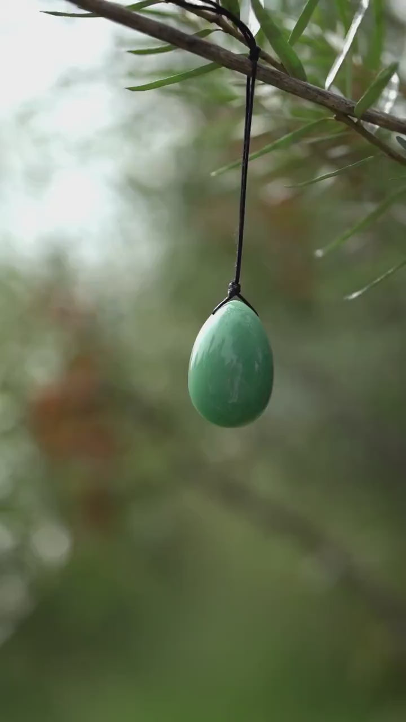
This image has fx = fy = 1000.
depth from camera for the egg-shaped green stone
Measure in meters. Just the number.
0.339
Give me the depth of pixel 225,371. Measure in meters. Just the number.
0.339
How far is the egg-shaped green stone at 230,366 located from pixel 236,355 in meters? Just the number.
0.005
depth from camera for pixel 236,355
Measure in meters. Just the number.
0.339
camera to pixel 243,359 distance pls
Measure in meters. Just the number.
0.339
